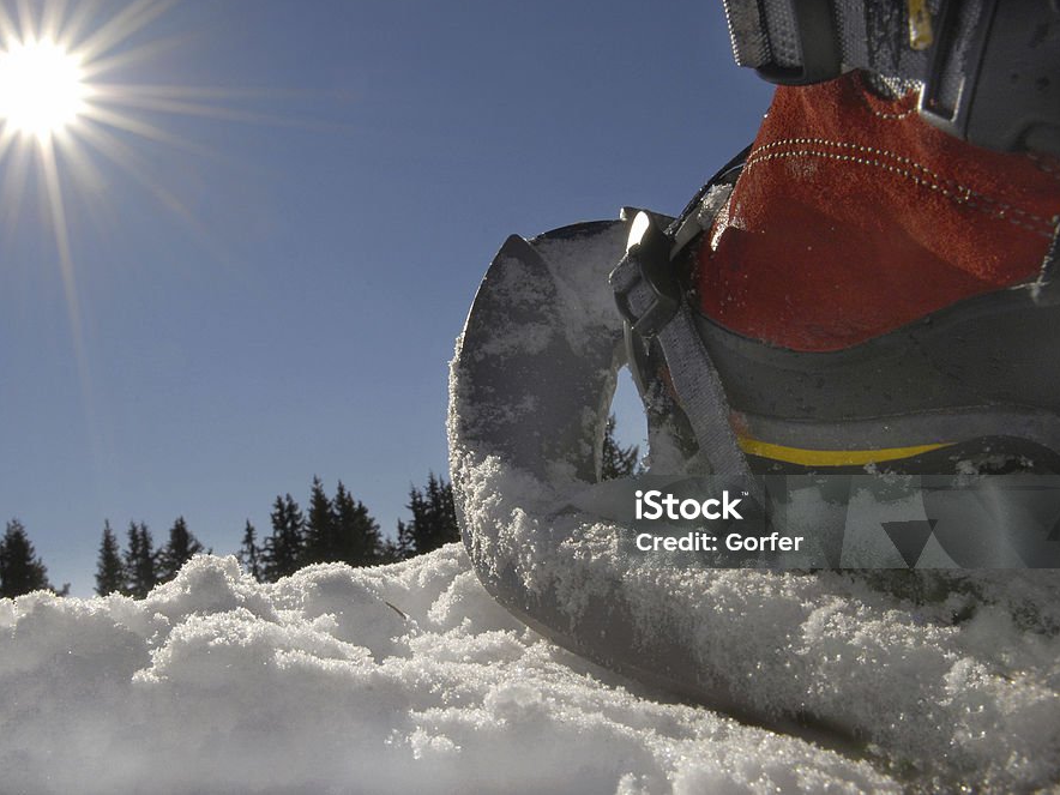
Operator: The webbing strap at (673, 342) — depth in cm?
Robot: 31.4 centimeters
Operator: what depth is the yellow stripe on sole at (831, 455) at
Give it in cm.
Robot: 27.4 centimeters
